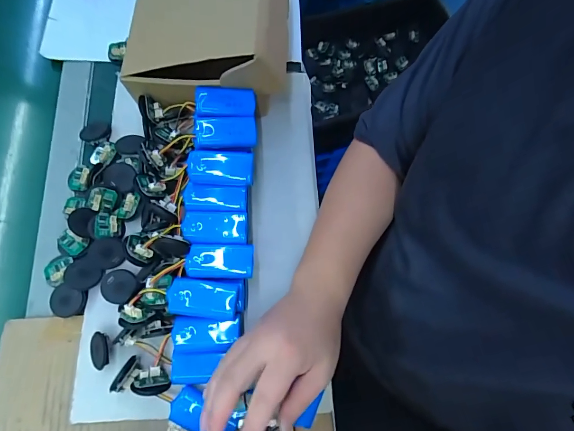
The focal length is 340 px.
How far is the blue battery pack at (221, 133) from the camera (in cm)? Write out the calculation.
Endpoints: (194, 133), (257, 132)
True size ≈ 7.1 cm
Size in pixels = √((257 - 194)² + (133 - 132)²) = 63 px
Distance = focal length · true size / size in pixels = 340 · 7.1 / 63 = 38.3 cm
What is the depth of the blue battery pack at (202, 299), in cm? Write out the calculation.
Endpoints: (166, 295), (237, 303)
True size ≈ 7.4 cm
Size in pixels = √((237 - 166)² + (303 - 295)²) = 71 px
Distance = focal length · true size / size in pixels = 340 · 7.4 / 71 = 35.4 cm
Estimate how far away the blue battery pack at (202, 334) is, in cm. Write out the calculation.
Endpoints: (171, 335), (243, 332)
True size ≈ 7.5 cm
Size in pixels = √((243 - 171)² + (335 - 332)²) = 72 px
Distance = focal length · true size / size in pixels = 340 · 7.5 / 72 = 35.4 cm
